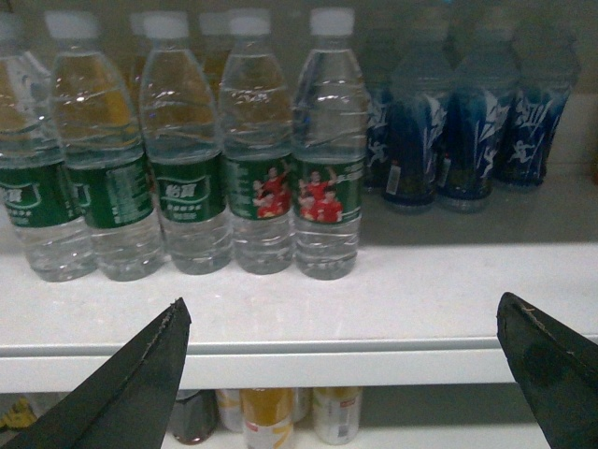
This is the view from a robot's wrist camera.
Left or right: where is the white shelf board at pixel x=374, y=308 relative to the jaws? Answer in a sentence. Relative to the gripper, the white shelf board at pixel x=374, y=308 is on the right.
How far past the fingertips, in the pointing direction, is the white shelf board at pixel x=374, y=308 (cm)? Answer in a sentence. The forward distance from the fingertips along the tool axis to the white shelf board at pixel x=374, y=308 is 17.1cm.
